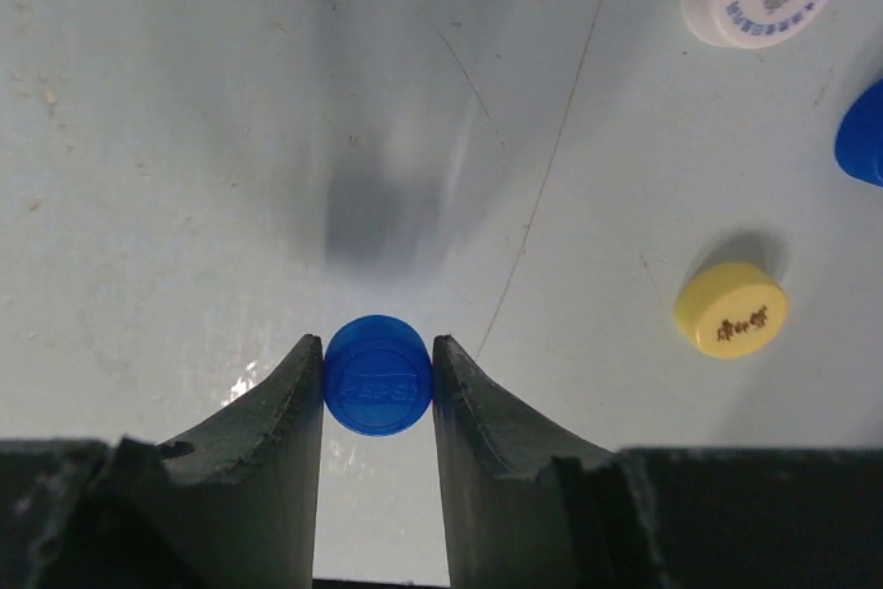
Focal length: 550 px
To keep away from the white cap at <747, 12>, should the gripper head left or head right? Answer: Left.
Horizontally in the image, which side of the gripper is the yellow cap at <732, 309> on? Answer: Right.
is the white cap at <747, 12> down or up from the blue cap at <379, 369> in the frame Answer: Up.
